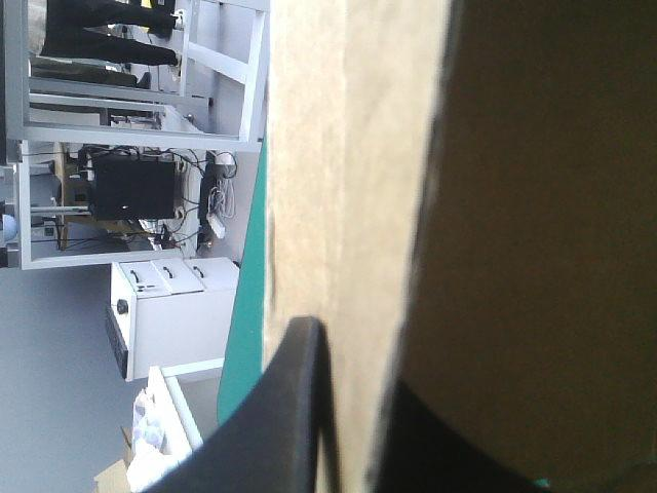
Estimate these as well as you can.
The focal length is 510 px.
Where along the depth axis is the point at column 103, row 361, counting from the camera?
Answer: 8.6ft, roughly.
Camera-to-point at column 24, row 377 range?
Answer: 8.0ft from the camera.
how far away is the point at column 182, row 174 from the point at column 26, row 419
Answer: Straight line: 4.2ft.
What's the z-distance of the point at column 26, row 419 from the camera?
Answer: It's 7.3ft away.
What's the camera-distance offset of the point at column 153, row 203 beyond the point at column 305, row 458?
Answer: Roughly 8.2ft.
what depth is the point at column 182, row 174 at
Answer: Depth: 8.5ft.
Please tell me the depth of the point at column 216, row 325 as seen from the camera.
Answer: Its depth is about 7.0ft.
